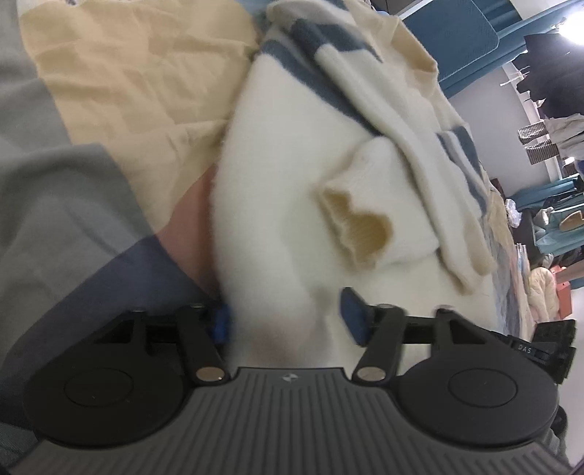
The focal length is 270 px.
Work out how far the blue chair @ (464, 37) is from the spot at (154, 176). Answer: Around 144.5cm.
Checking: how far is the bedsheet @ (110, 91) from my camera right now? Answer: Around 11.6cm.
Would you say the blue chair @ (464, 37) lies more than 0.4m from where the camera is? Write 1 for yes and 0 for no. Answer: 1
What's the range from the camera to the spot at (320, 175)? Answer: Around 18.3cm.
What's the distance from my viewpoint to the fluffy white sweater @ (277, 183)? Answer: Around 15.7cm.
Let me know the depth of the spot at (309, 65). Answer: Around 22.0cm.
